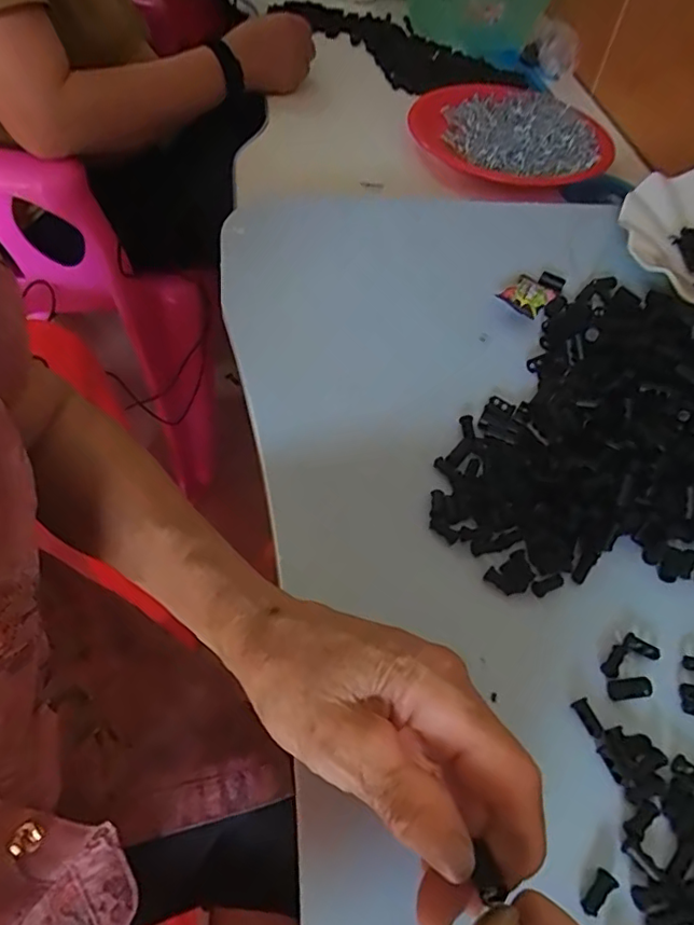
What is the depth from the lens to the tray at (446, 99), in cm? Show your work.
Edges: (407, 116), (614, 158)
True size across the line of sight: about 24.9 cm
Apparent size = sqrt((614 - 407)^2 + (158 - 116)^2) = 211 px
Focal length: about 610 px
Depth = focal length * true size / apparent size = 610 * 24.9 / 211 = 72.0 cm
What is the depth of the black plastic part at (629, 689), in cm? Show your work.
Edges: (606, 690), (652, 687)
True size across the line of sight: about 2.1 cm
Apparent size = sqrt((652 - 606)^2 + (690 - 687)^2) = 46 px
Depth = focal length * true size / apparent size = 610 * 2.1 / 46 = 27.8 cm
